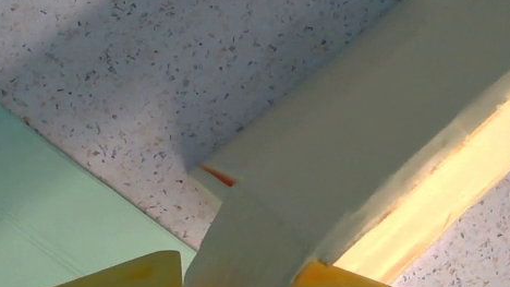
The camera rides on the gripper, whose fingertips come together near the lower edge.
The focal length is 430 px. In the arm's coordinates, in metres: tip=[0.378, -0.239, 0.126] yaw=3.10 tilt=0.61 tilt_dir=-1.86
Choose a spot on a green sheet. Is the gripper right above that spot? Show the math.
Green sheet: pixel (9, 220)
Where the gripper would land: (223, 268)
Gap right in the picture ≈ -0.081 m
Gap up in the picture ≈ -0.001 m
Picture right, in the arm's axes = (cos(yaw), sin(yaw)) = (cos(3.10), sin(3.10)) = (-0.999, 0.042)
Picture up, in the arm's axes = (-sin(yaw), cos(yaw)) = (-0.042, -0.999)
Move = gap right × picture right + gap up × picture up = -0.081 × (-0.999, 0.042) + (-0.001) × (-0.042, -0.999) = (0.081, -0.002) m
New position = tip + move = (0.378, -0.239) + (0.081, -0.002) = (0.459, -0.241) m
Length of the move = √(0.081² + (-0.002)²) = 0.081 m
Lined up (within 0.02 m)? 0.081 ≥ 0.02, so no
